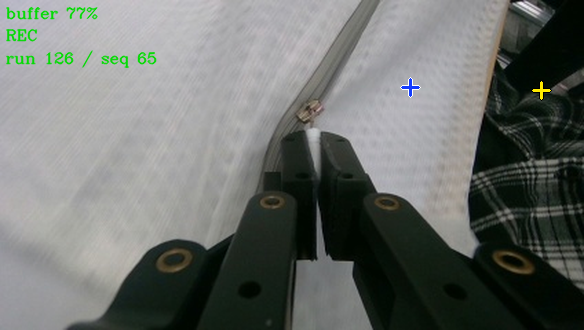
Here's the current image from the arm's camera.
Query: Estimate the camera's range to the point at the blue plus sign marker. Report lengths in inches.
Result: 6.7
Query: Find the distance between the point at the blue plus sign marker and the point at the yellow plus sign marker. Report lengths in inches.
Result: 14.8
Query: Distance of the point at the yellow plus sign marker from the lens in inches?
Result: 16.3
